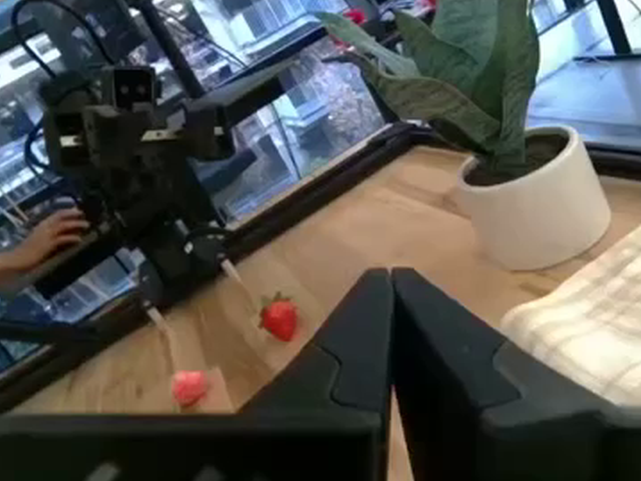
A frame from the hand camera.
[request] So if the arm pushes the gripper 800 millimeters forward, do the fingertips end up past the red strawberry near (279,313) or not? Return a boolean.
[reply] true
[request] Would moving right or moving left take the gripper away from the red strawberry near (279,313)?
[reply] right
